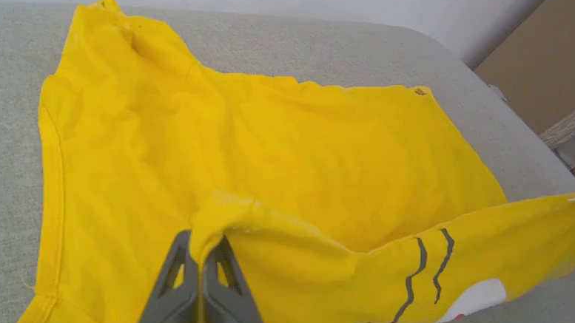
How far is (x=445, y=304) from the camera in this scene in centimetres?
24.7

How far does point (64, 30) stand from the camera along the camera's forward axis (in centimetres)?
31.5

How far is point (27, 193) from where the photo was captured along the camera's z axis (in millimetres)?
199

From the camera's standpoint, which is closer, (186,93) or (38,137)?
(38,137)

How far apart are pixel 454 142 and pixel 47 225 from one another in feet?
1.368

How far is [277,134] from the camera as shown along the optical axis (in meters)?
0.317

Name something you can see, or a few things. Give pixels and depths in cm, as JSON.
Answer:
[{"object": "brown board", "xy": [570, 49], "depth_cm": 99.4}]

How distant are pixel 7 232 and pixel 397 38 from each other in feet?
1.988

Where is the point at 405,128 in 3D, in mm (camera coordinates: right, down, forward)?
(122, -34, 419)

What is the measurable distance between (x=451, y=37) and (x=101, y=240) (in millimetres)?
1070

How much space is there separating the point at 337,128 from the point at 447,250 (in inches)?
6.30

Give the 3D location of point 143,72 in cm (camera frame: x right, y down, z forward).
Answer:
(-10.8, -6.9, 26.8)

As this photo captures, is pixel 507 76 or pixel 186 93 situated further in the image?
pixel 507 76

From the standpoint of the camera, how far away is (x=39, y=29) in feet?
1.000

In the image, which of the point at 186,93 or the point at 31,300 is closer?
the point at 31,300

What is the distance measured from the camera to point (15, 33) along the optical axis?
28.8 cm

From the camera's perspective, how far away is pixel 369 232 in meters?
0.305

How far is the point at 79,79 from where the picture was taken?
24.8 centimetres
